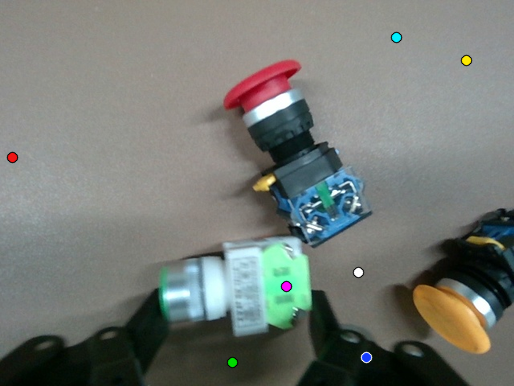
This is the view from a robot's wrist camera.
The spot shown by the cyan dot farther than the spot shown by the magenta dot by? Around 41mm, I think.
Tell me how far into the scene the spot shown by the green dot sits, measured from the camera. Looks like 157mm.
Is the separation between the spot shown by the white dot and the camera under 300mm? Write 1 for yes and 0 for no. 1
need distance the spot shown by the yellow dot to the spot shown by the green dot They're about 214mm apart.
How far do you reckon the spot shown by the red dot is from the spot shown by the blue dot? Somewhere around 169mm.
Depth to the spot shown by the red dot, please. Roughly 141mm.
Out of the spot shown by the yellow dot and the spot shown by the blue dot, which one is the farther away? The spot shown by the yellow dot is the more distant one.
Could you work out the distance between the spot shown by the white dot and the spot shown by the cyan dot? roughly 133mm
